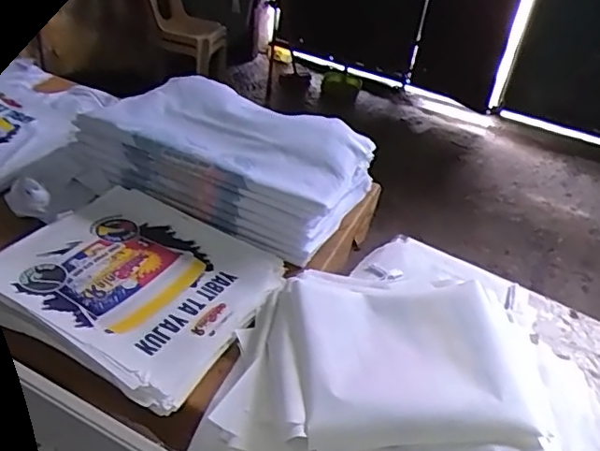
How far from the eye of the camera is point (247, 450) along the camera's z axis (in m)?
0.787

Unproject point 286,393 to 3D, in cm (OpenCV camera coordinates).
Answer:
(-1.9, 22.9, 81.4)

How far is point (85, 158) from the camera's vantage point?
1.261 meters

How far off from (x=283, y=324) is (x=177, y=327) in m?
0.165

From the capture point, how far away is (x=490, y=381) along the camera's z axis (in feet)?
2.793

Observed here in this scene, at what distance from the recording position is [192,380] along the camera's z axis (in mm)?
864

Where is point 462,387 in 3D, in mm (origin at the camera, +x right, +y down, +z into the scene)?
(229, 229, 842)

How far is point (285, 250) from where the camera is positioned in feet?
3.700

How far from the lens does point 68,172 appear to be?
1255 mm

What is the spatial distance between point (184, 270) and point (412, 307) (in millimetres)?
390

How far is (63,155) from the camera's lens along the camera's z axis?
1.263 metres

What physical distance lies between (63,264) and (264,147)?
1.498ft

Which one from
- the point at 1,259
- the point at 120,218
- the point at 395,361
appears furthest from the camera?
the point at 120,218

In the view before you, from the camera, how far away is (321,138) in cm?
123.0

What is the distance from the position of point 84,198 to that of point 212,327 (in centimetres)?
45.7

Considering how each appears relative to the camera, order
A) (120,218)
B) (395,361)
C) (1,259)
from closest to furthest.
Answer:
(395,361) → (1,259) → (120,218)

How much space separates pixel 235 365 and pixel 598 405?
60.6 centimetres

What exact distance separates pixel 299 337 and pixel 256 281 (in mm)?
176

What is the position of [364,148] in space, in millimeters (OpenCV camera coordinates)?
(140, -166, 1286)

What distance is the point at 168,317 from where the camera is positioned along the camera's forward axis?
93.7 cm

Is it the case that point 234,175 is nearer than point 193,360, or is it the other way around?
point 193,360

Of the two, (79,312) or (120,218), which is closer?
(79,312)

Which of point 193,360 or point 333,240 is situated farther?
point 333,240
